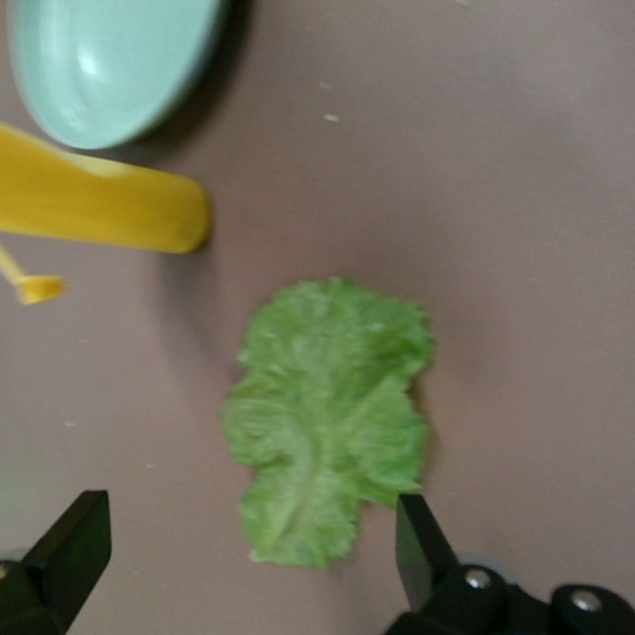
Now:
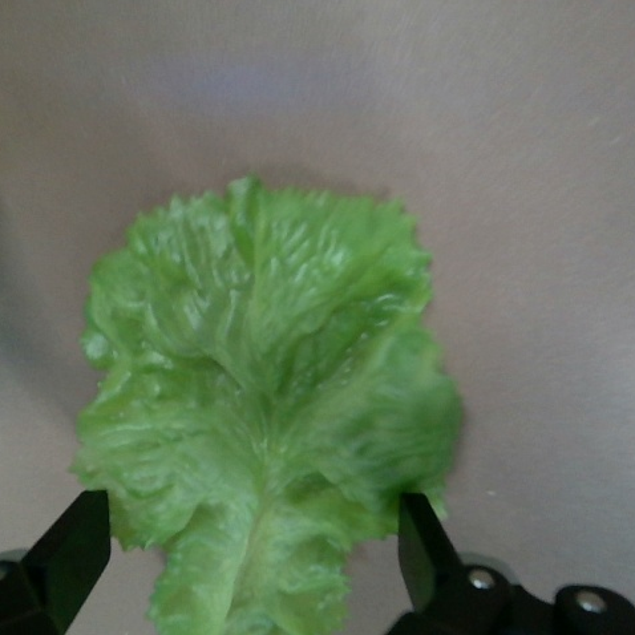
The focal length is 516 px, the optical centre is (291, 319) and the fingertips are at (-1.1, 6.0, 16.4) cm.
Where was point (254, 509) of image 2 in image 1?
[309, 467]
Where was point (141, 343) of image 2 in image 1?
[269, 358]
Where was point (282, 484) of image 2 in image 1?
[328, 457]
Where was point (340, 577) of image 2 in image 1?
[351, 525]
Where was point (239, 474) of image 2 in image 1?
[305, 441]
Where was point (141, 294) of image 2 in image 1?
[275, 330]
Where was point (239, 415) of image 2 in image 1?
[312, 408]
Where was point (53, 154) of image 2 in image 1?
[248, 247]
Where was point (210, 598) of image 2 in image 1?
[273, 514]
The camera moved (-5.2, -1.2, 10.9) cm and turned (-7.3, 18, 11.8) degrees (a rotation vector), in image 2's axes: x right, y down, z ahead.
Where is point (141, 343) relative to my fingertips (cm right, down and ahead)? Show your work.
Same point in image 1: (269, 358)
Lens distortion: small
Without the rotation = (269, 358) rotated by (7.3, -18, -11.8) degrees = (102, 314)
Disparity in x = 102 - 141 = -39 px
Pixels from centre = 102 - 291 = -189 px
Depth = (focal length * move right - pixels from centre * move ahead) / disparity = (516 * (-5.2) - (-189) * 10.9) / (-39) = (-2683.2 - (-2060.1)) / (-39) = -623.1 / (-39) = 16.0 cm
Right of the camera = (x - centre x) * depth / focal length = (141 - 291) * 16.0 / 516 = -4.7 cm
Down from the camera = (y - centre y) * depth / focal length = (343 - 319) * 16.0 / 516 = 0.7 cm
From the fingertips = (right, down, depth) - fingertips = (-4.7, 0.7, 16.0) - (-1.1, 6.0, 16.4) = (-3.6, -5.3, -0.4) cm
If I closed now, would that point be between the fingertips? no
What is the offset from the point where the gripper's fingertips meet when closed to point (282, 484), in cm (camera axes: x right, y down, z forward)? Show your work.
Same point in image 1: (328, 457)
Lens distortion: small
Without the rotation = (328, 457) rotated by (7.3, -18, -11.8) degrees = (186, 397)
Disparity in x = 186 - 282 = -96 px
Pixels from centre = 186 - 291 = -105 px
Depth = (focal length * move right - pixels from centre * move ahead) / disparity = (516 * (-5.2) - (-105) * 10.9) / (-96) = (-2683.2 - (-1144.5)) / (-96) = -1538.7 / (-96) = 16.0 cm
Right of the camera = (x - centre x) * depth / focal length = (282 - 291) * 16.0 / 516 = -0.3 cm
Down from the camera = (y - centre y) * depth / focal length = (484 - 319) * 16.0 / 516 = 5.1 cm
From the fingertips = (right, down, depth) - fingertips = (-0.3, 5.1, 16.0) - (-1.1, 6.0, 16.4) = (0.8, -0.9, -0.4) cm
If I closed now, would that point be between the fingertips? yes
